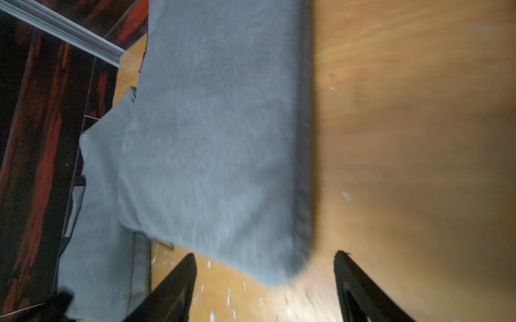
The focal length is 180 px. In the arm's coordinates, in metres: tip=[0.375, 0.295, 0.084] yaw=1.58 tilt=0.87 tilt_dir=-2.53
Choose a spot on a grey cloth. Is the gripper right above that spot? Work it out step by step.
Grey cloth: at (214, 178)
Going straight down, the gripper lands at: (288, 248)
Error right in the image ≈ -0.067 m
Error up in the image ≈ 0.049 m
Image right, in the arm's axes = (cos(yaw), sin(yaw)) = (cos(1.58), sin(1.58)) = (-0.009, 1.000)
Image up, in the arm's axes = (-sin(yaw), cos(yaw)) = (-1.000, -0.009)
Move = error right × image right + error up × image up = -0.067 × (-0.009, 1.000) + 0.049 × (-1.000, -0.009) = (-0.048, -0.067) m
Goal = tip + move = (0.375, 0.295) + (-0.048, -0.067) = (0.327, 0.228) m
Distance to move = √((-0.048)² + (-0.067)²) = 0.082 m
Lined up (within 0.02 m)? 0.082 ≥ 0.02, so no
